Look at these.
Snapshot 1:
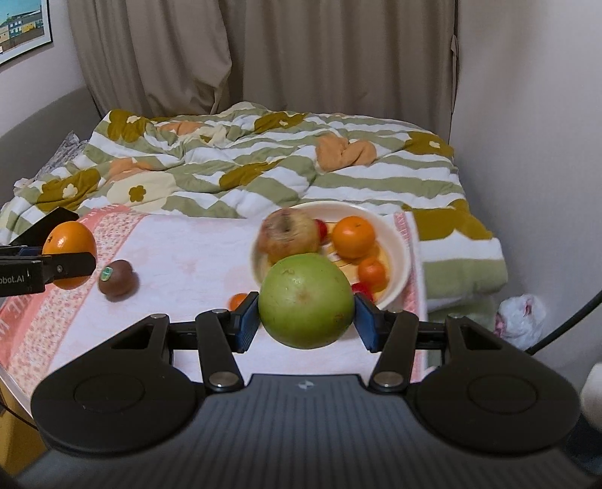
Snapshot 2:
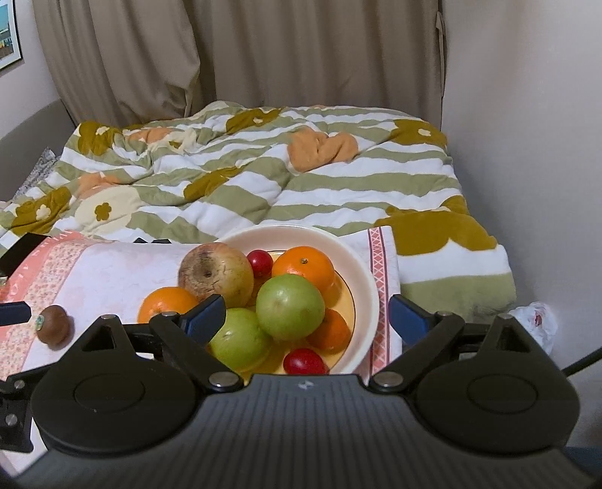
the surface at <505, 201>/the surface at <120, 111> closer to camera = surface at <505, 201>
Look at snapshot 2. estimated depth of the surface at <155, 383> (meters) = 0.051
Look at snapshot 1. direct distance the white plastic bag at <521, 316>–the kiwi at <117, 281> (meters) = 0.844
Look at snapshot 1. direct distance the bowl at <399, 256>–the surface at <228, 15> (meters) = 1.385
